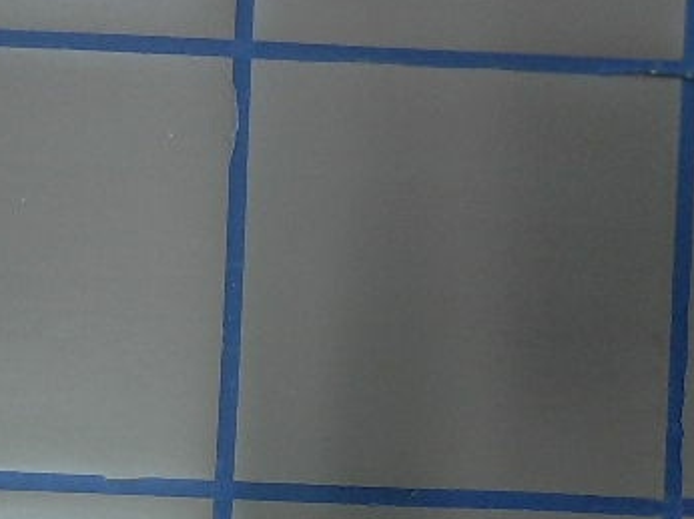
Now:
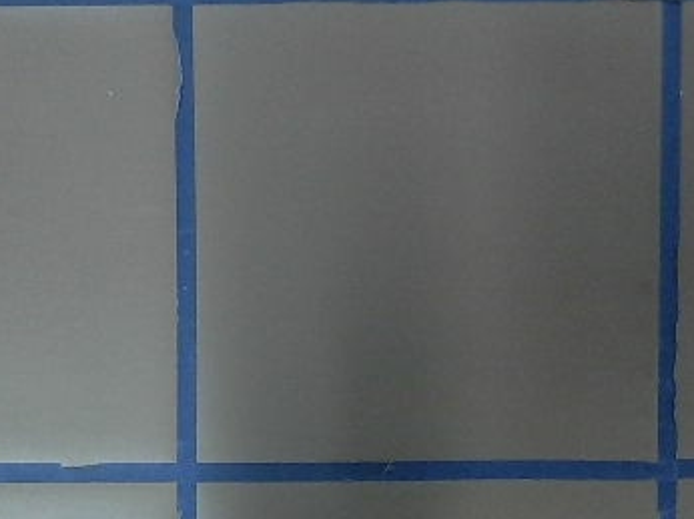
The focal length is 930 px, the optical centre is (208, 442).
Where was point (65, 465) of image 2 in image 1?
[109, 478]
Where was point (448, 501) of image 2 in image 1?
out of view
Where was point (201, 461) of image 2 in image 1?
[237, 480]
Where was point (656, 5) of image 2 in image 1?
[676, 82]
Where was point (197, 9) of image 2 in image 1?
[255, 62]
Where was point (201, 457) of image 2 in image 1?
[238, 476]
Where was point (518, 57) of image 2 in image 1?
[546, 121]
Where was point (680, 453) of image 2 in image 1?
[685, 493]
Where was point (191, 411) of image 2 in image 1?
[230, 433]
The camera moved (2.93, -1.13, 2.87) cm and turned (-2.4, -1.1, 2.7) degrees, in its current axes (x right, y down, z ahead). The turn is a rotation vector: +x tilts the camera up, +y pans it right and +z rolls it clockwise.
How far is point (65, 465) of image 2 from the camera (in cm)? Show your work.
Same point in image 1: (109, 478)
Lens distortion: small
Without the rotation = (109, 478) rotated by (2.4, 1.1, -2.7) degrees = (128, 443)
Parallax in x = 128 - 65 = 63 px
Pixels from centre = 128 - 208 = -80 px
Depth = (focal length * move right - pixels from centre * move ahead) / parallax = (930 * 2.93 - (-80) * 2.87) / 63 = (2724.9 - (-229.6)) / 63 = 2954.5 / 63 = 46.9 cm
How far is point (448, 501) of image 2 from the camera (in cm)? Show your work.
Same point in image 1: out of view, so can't triangulate
Estimated depth: about 46.8 cm
